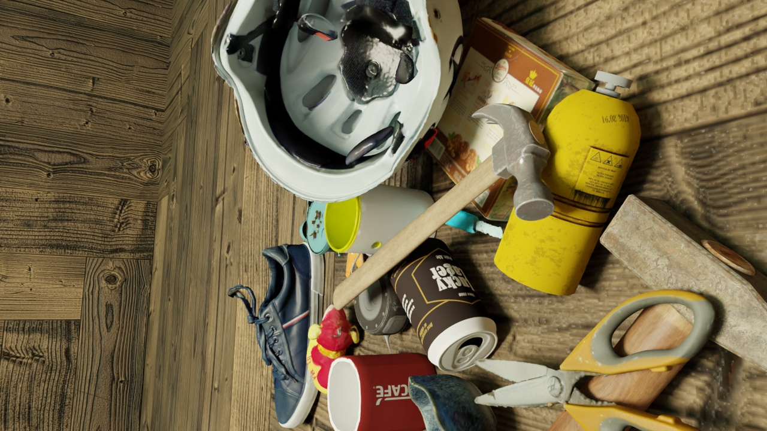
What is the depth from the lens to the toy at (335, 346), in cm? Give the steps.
Opposite edges: (332, 305), (323, 393)
Physical span parallel to the image plane ~ 12.4 cm
Span in pixels = sqrt((332 - 323)**2 + (393 - 305)**2) = 88 px
Focal length ~ 550 px
Distance = focal length * physical span / span in pixels = 550 * 12.4 / 88 = 77.5 cm
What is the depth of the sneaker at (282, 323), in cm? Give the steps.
Opposite edges: (295, 243), (284, 427)
Physical span parallel to the image plane ~ 29.1 cm
Span in pixels = sqrt((295 - 284)**2 + (427 - 243)**2) = 184 px
Distance = focal length * physical span / span in pixels = 550 * 29.1 / 184 = 87.0 cm
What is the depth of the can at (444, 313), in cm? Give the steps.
Opposite edges: (407, 257), (473, 366)
Physical span parallel to the image plane ~ 12.8 cm
Span in pixels = sqrt((473 - 407)**2 + (366 - 257)**2) = 127 px
Distance = focal length * physical span / span in pixels = 550 * 12.8 / 127 = 55.4 cm
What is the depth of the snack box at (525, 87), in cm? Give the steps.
Opposite edges: (539, 47), (453, 181)
Physical span parallel to the image plane ~ 15.3 cm
Span in pixels = sqrt((539 - 453)**2 + (181 - 47)**2) = 159 px
Distance = focal length * physical span / span in pixels = 550 * 15.3 / 159 = 52.9 cm
